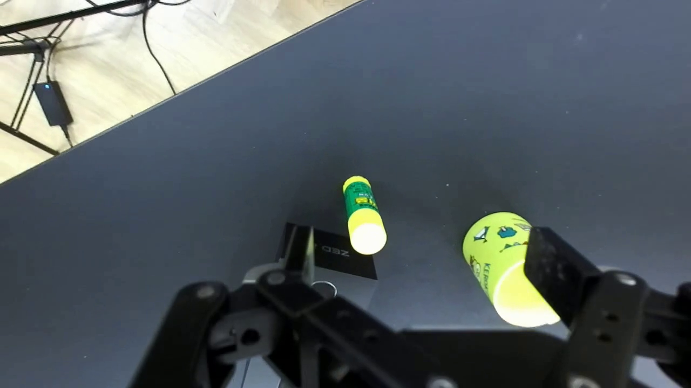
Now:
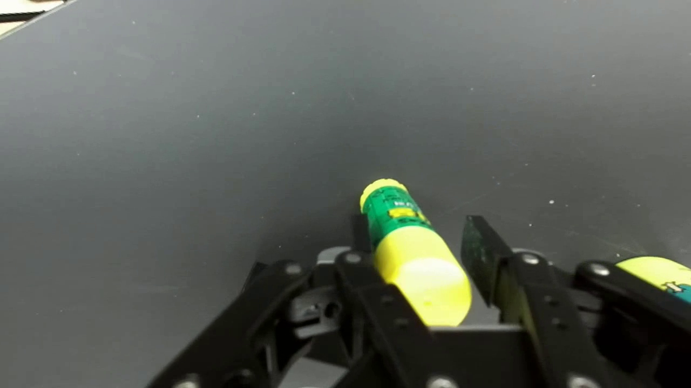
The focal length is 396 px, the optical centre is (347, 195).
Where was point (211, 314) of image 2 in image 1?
[262, 251]
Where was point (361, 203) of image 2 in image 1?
[343, 190]
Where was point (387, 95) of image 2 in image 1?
[355, 132]
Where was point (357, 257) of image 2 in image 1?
on the gripper
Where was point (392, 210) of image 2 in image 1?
[357, 198]
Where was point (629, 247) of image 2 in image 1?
[490, 207]
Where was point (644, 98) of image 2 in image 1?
[494, 129]
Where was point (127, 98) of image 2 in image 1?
[215, 139]
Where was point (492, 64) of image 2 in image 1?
[411, 114]
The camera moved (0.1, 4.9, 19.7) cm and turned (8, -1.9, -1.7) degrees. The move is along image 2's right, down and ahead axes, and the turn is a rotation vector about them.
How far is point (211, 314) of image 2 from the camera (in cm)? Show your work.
In image 1: (262, 251)
Lens distortion: small
Without the rotation = (262, 251) rotated by (-8, 1.9, 1.7) degrees = (271, 306)
Parallax in x = 271 - 211 = 60 px
Pixels from centre = 271 - 347 = -76 px
Depth = (focal length × move right - pixels from centre × move ahead) / parallax = (396 × 0.1 - (-76) × 19.7) / 60 = (39.6 - (-1497.2)) / 60 = 1536.8 / 60 = 25.6 cm
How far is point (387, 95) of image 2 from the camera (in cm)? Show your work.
In image 1: (355, 132)
Lens distortion: small
Without the rotation = (355, 132) rotated by (-8, 1.9, 1.7) degrees = (369, 188)
Parallax in y = 188 - 95 = 93 px
Pixels from centre = 188 - 195 = -7 px
Depth = (focal length × move down - pixels from centre × move ahead) / parallax = (396 × 4.9 - (-7) × 19.7) / 93 = (1940.4 - (-137.9)) / 93 = 2078.3 / 93 = 22.3 cm
